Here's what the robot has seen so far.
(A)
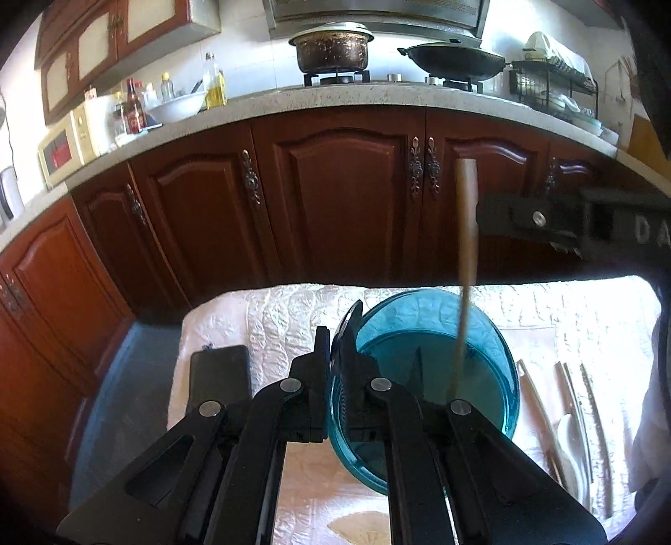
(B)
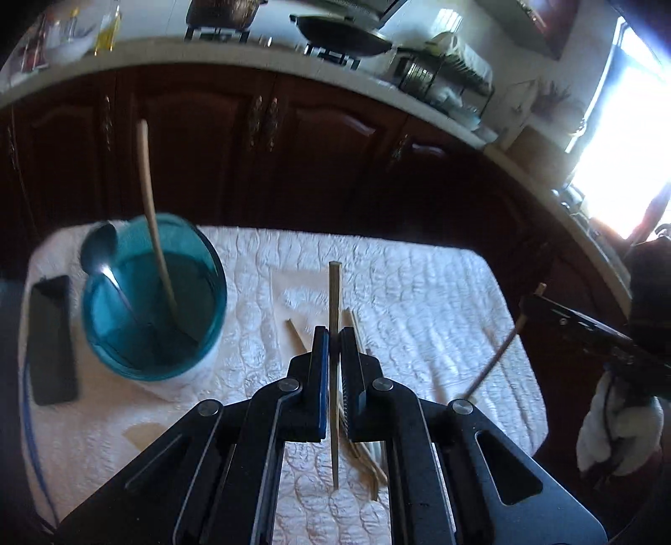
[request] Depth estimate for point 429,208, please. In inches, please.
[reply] The estimated depth of point 429,208 from the camera is 39.3 inches.
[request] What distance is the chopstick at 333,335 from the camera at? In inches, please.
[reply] The chopstick at 333,335 has a depth from the camera of 4.6 inches.
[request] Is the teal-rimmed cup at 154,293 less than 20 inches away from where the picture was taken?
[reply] Yes
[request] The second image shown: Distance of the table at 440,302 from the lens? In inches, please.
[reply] The z-distance from the camera to the table at 440,302 is 17.1 inches.
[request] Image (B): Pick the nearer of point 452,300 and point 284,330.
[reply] Comparing point 452,300 with point 284,330, the nearer to the camera is point 284,330.
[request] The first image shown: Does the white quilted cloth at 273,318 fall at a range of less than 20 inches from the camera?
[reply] Yes
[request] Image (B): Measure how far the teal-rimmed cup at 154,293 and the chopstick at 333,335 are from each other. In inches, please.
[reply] Measured point to point, the teal-rimmed cup at 154,293 and the chopstick at 333,335 are 6.6 inches apart.
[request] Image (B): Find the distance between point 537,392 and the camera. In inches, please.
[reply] Looking through the camera, point 537,392 is about 13.7 inches away.
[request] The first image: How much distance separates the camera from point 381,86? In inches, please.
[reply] The depth of point 381,86 is 16.9 inches.
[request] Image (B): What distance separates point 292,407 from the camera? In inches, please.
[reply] The range from the camera to point 292,407 is 2.9 inches.
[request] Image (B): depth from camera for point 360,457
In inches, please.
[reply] The estimated depth of point 360,457 from the camera is 9.0 inches.
